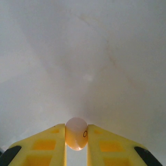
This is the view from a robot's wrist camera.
The estimated depth of the grey table @ 79,51 from the camera is 8 centimetres.
Measured point to point, the grey table @ 79,51 and the spot at 119,24 are 3 centimetres apart.
The spot at 124,117 lies at a distance from the spot at 96,75 of about 3 centimetres.
Straight-line distance, the spot at 21,107 to the spot at 115,56: 12 centimetres.
